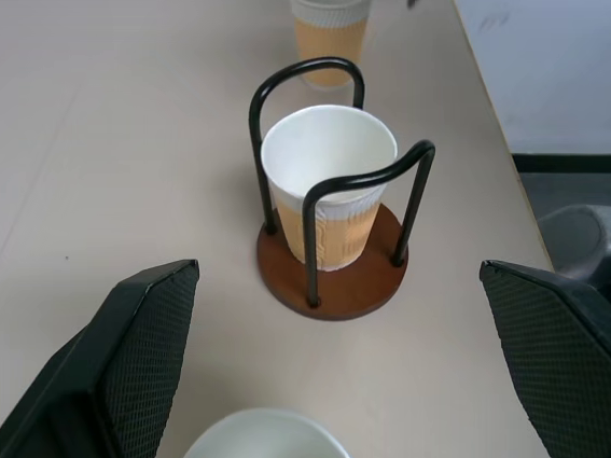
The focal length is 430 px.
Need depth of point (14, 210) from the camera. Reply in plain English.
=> The camera sees point (14, 210) at a depth of 331 mm.
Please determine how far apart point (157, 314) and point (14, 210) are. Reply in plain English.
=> distance from point (157, 314) to point (14, 210) is roughly 329 mm
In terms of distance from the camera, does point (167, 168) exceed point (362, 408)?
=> Yes.
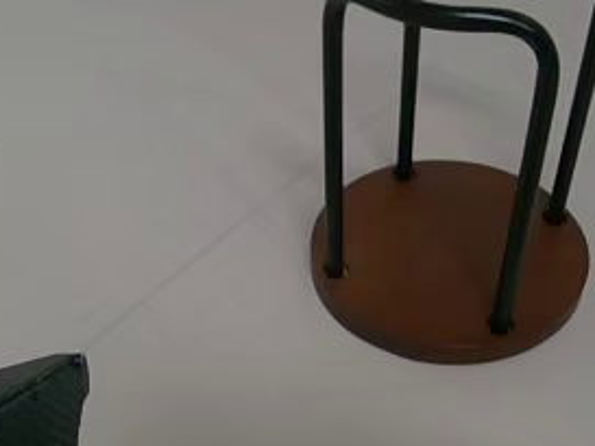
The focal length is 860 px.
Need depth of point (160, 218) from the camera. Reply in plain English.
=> The camera sees point (160, 218) at a depth of 370 mm.
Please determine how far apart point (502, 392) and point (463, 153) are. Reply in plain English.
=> distance from point (502, 392) to point (463, 153) is roughly 130 mm
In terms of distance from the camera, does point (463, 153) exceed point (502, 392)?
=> Yes.
